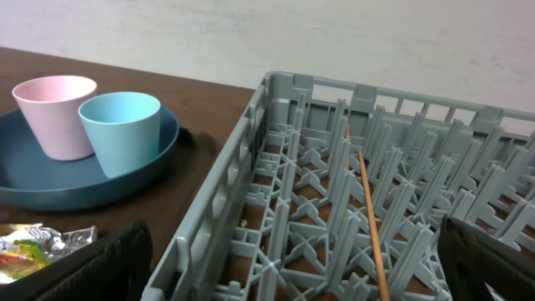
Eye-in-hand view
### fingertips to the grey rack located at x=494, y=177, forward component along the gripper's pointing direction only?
195mm.

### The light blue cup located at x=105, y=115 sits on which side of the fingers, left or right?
Left.

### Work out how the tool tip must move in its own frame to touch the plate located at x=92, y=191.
Left by 178mm, then down by 84mm, then forward by 147mm.

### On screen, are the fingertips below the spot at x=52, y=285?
No.

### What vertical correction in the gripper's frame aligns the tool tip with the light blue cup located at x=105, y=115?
Down by 43mm.

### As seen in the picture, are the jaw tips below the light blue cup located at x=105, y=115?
Yes.

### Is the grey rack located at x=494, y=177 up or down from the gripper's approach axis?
Down.

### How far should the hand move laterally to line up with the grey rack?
Right by 218mm.

